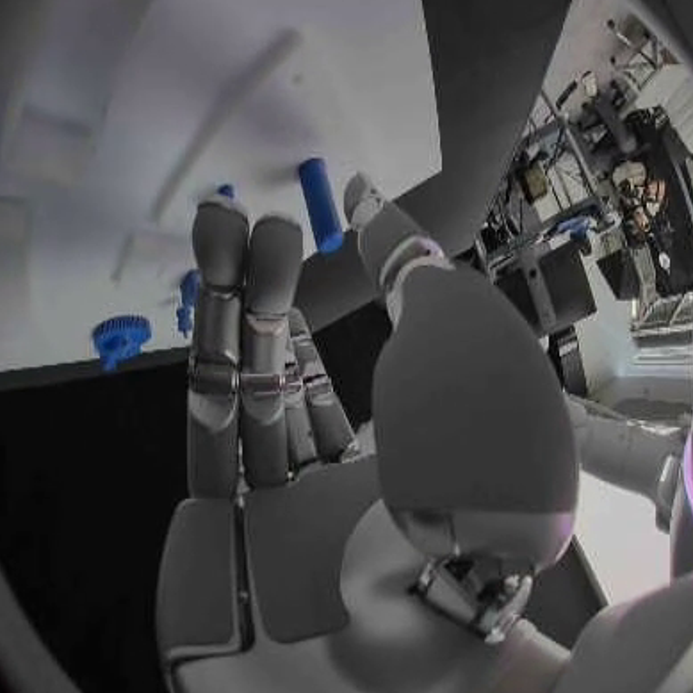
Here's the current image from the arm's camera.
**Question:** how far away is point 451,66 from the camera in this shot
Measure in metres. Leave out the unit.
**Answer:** 0.090

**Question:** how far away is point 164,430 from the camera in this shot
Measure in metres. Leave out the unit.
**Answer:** 0.596

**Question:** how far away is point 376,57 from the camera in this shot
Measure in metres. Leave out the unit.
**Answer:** 0.078

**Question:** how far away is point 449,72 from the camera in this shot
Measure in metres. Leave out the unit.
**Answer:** 0.093

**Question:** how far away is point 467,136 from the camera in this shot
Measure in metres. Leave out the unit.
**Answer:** 0.152

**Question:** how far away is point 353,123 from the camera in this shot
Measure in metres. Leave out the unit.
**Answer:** 0.112

